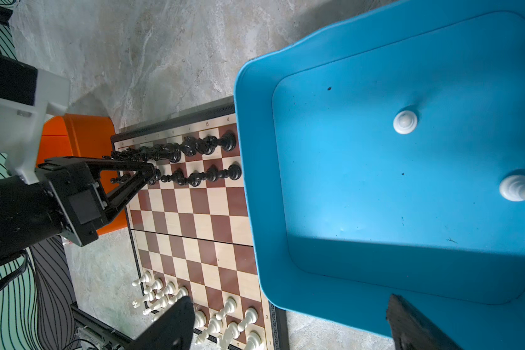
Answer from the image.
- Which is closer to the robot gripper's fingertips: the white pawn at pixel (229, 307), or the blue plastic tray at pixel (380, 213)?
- The blue plastic tray.
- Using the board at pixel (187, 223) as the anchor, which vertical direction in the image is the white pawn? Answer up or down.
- Down.
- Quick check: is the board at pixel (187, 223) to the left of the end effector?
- Yes.
